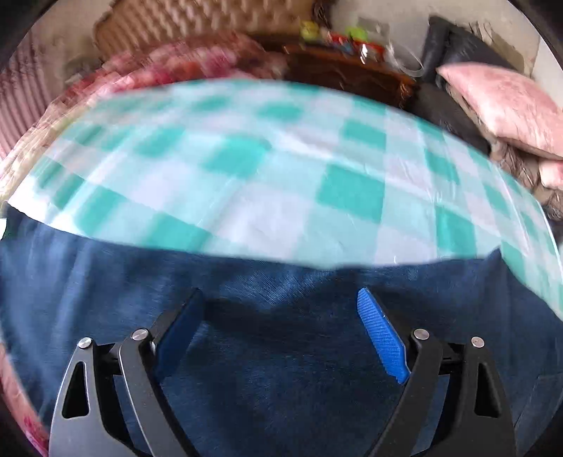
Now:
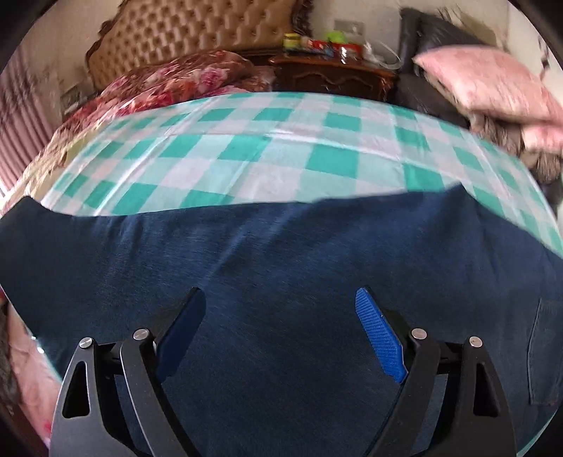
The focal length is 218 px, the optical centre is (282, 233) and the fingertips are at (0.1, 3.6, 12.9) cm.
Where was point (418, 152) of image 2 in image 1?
[450, 188]
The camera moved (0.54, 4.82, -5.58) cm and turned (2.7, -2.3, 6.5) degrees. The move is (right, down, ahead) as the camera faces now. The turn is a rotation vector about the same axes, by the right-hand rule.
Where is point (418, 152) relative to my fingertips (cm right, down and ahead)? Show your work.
Same point in image 1: (450, 188)
Lens distortion: too large to triangulate
Depth ≈ 24.2 cm
Right of the camera ≈ 18.7 cm
Down from the camera ≈ -11.1 cm
Offset = (right, down, depth) − fingertips = (18.7, -11.1, 24.2) − (0.1, 3.6, 12.9) = (18.6, -14.7, 11.3) cm
Between the fingers? no
